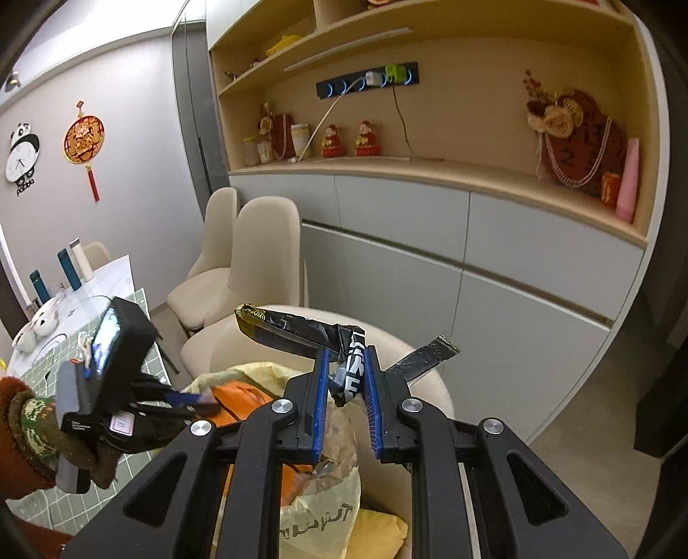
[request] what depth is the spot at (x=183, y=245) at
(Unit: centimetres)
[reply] 195.8
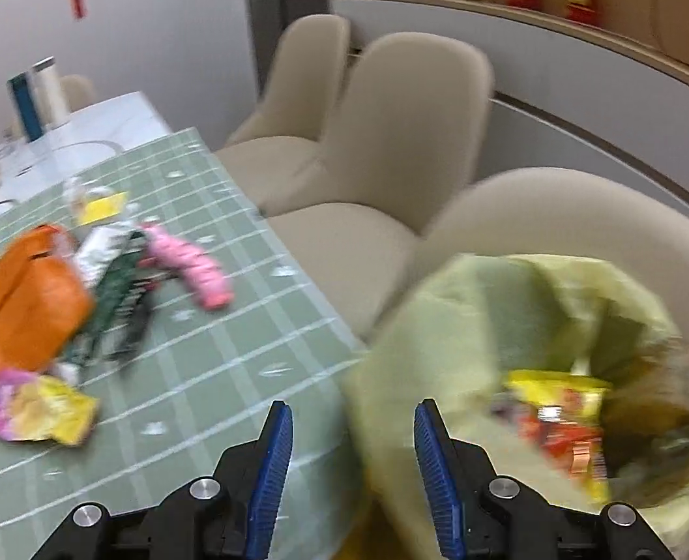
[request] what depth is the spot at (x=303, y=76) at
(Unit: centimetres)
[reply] 120.2
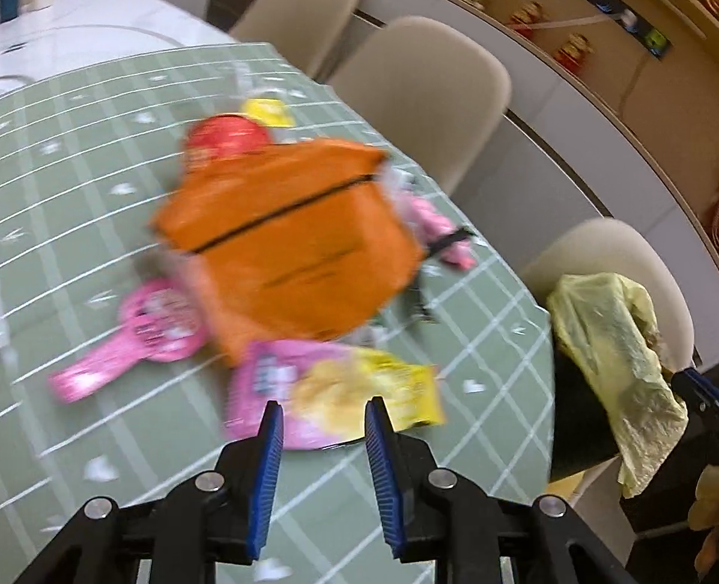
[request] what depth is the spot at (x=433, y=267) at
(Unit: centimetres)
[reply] 33.2
